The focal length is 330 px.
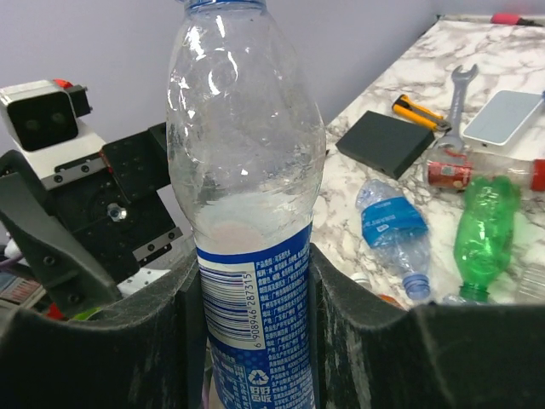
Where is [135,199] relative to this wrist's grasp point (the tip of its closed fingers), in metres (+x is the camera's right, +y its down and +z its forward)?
(-0.106, -0.025, 0.118)

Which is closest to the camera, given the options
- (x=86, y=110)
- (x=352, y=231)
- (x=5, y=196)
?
(x=5, y=196)

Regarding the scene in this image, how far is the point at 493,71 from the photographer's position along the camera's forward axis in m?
0.586

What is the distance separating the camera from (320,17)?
2.278 feet

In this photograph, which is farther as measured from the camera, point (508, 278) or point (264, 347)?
point (508, 278)

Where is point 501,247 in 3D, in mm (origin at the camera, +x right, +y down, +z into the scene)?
(259, 46, 378)

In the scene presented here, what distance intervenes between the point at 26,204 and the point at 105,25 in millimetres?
472

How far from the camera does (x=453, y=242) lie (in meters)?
0.459

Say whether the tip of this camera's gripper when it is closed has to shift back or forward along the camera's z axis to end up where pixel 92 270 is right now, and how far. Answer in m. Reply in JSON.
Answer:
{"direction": "forward", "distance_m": 0.030}

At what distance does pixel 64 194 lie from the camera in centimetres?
25.0

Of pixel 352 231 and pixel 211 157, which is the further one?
pixel 352 231

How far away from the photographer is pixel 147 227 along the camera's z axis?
0.915 ft

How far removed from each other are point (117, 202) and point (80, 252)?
9.0 centimetres

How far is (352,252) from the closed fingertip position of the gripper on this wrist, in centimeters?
41.8

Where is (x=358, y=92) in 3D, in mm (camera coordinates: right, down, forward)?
(206, -282, 820)

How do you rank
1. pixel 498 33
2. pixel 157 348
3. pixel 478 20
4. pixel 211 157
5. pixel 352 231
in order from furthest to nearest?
pixel 478 20, pixel 498 33, pixel 352 231, pixel 211 157, pixel 157 348

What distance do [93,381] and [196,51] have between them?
0.076 metres

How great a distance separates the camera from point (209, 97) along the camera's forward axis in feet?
0.276

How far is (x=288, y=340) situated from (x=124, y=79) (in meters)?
0.632

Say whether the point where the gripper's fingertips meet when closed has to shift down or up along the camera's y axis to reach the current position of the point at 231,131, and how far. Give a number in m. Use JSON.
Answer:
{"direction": "up", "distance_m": 0.039}

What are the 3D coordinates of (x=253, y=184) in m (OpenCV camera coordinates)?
(-0.006, -0.006, 0.089)

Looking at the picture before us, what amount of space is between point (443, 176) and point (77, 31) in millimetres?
615

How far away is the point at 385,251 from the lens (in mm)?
471

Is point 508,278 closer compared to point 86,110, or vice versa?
point 86,110

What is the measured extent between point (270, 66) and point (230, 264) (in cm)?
5.6

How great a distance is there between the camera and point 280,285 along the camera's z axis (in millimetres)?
99

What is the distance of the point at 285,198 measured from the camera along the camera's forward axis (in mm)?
94
